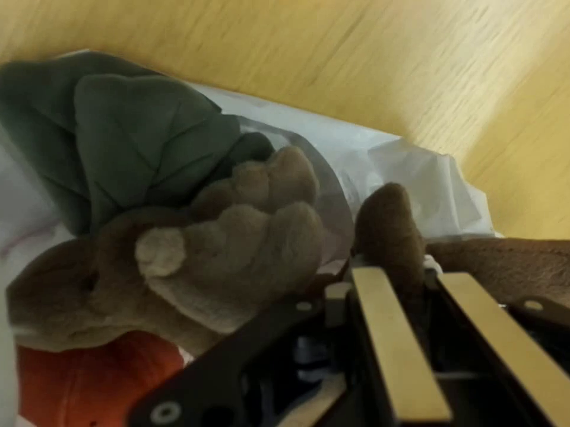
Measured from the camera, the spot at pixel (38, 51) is 7.0 in away.
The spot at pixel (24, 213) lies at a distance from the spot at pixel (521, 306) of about 7.5 in.
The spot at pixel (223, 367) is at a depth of 3.7 in.
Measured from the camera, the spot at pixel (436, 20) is 7.9 in away.
